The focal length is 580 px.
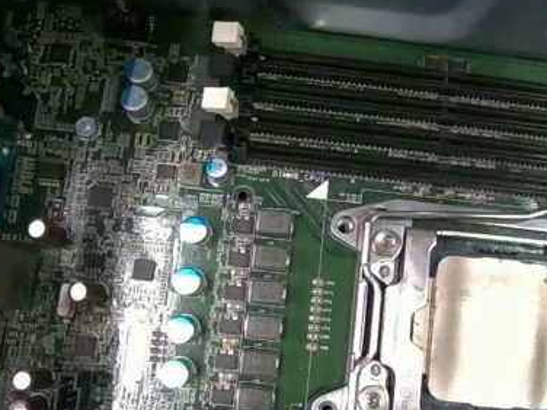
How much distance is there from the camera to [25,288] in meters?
0.17

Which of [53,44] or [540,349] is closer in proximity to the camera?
[540,349]

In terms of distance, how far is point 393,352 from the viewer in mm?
165

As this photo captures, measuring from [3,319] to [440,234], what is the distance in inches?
5.21

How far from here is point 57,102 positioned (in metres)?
0.19

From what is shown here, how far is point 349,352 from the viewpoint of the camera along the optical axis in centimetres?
16.9

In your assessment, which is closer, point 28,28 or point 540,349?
point 540,349

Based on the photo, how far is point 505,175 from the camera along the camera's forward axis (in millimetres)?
179

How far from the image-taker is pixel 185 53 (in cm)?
19.3

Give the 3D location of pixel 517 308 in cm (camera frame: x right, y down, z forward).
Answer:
(7.3, 3.1, 16.5)

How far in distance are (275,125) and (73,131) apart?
0.207 feet

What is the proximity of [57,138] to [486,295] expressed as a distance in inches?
5.53

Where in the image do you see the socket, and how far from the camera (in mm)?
(378,327), 168 mm

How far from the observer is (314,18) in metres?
0.19

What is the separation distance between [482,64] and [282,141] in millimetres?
71

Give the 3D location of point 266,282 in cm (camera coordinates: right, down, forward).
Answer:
(-0.2, 2.3, 16.9)

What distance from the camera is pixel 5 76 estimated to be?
0.17 m

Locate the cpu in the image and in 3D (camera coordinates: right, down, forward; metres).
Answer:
[496, 330], at (0.066, 0.037, 0.164)
